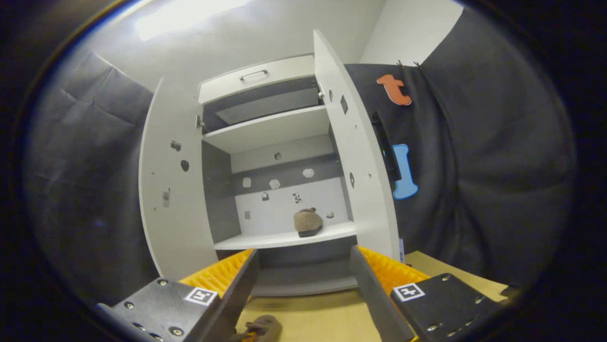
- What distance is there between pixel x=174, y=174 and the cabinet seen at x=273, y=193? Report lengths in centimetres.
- 47.4 centimetres
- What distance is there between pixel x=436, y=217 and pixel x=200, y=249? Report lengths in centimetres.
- 111.6 centimetres
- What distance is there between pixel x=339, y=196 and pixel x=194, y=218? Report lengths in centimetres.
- 59.0 centimetres
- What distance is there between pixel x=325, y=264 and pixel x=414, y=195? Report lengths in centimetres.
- 60.4 centimetres
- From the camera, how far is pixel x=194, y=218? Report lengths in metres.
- 0.447 metres
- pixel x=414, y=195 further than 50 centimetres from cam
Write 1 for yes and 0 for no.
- 1
